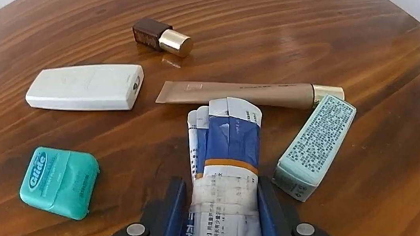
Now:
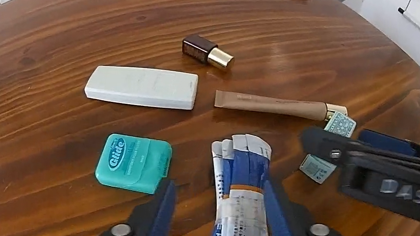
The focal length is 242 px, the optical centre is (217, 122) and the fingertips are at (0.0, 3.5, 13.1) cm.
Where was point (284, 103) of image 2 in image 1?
[251, 89]
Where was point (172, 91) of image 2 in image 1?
[106, 89]
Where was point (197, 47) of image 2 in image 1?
[147, 31]
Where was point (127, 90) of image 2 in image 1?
[63, 94]
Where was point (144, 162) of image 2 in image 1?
[60, 181]
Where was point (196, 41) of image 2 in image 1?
[146, 25]
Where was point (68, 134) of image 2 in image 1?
[9, 149]
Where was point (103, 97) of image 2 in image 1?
[41, 105]
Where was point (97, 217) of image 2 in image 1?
out of view
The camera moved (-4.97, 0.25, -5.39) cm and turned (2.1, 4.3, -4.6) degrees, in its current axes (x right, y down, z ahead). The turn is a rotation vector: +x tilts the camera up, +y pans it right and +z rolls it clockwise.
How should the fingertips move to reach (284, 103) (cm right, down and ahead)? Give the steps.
Match in image 1: (251, 89)
Lens distortion: small
Without the rotation = (251, 89) rotated by (-2.1, -4.3, 4.6) degrees = (235, 100)
Parallax in x = 235 − 284 = -49 px
Pixels from centre = 235 − 217 = 18 px
Depth = (focal length × move right − pixels from centre × move ahead) ÷ parallax = (242 × (-4.97) − 18 × (-5.39)) ÷ (-49) = (-1202.74 − (-97.02)) ÷ (-49) = -1105.72 ÷ (-49) = 22.6 cm
Right of the camera ≈ 6.5 cm
Down from the camera ≈ -1.8 cm
Offset = (right, down, depth) − fingertips = (6.5, -1.8, 22.6) − (0.0, 3.5, 13.1) = (6.5, -5.3, 9.5) cm
Would closing now pinch that exact spot? no
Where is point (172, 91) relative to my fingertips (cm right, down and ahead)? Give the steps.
Match in image 1: (106, 89)
Lens distortion: too large to triangulate
Estimated depth ≈ 20.5 cm
Right of the camera = (x − centre x) × depth ÷ focal length = (172 − 217) × 20.5 ÷ 242 = -3.8 cm
Down from the camera = (y − centre y) × depth ÷ focal length = (91 − 122) × 20.5 ÷ 242 = -2.6 cm
Offset = (right, down, depth) − fingertips = (-3.8, -2.6, 20.5) − (0.0, 3.5, 13.1) = (-3.8, -6.1, 7.4) cm
Would closing now pinch that exact spot? no
